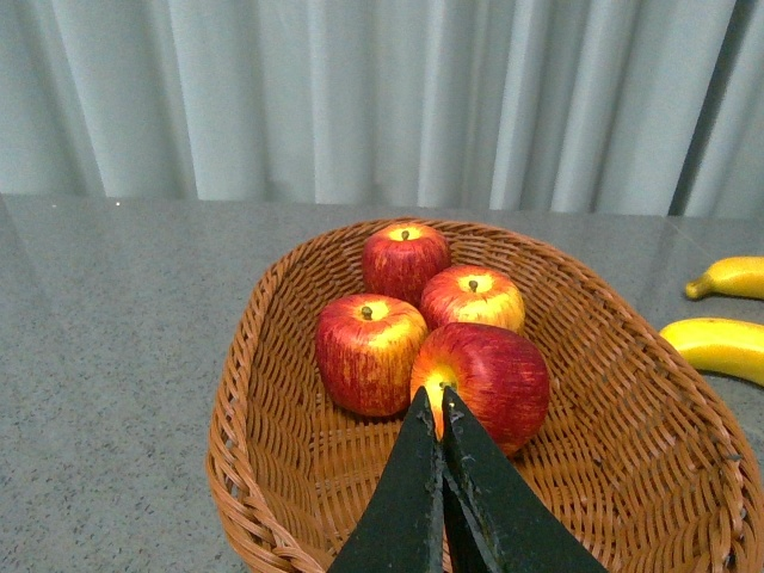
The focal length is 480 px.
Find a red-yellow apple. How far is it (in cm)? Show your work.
Position in the image: (492, 364)
Edges: (414, 366), (548, 403)
Size in the image = √((548 - 414)² + (403 - 366)²) = 139 px
Actual size ≈ 7.1 cm
Depth = focal length · actual size / size in the image = 480 · 7.1 / 139 = 24.5 cm
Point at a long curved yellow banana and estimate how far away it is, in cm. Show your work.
Position in the image: (718, 345)
Edges: (708, 371), (722, 317)
Size in the image = √((722 - 708)² + (371 - 317)²) = 56 px
Actual size ≈ 4.0 cm
Depth = focal length · actual size / size in the image = 480 · 4.0 / 56 = 34.3 cm
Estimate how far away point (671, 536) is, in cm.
19.8
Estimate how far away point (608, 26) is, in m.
0.53
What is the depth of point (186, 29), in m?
0.55
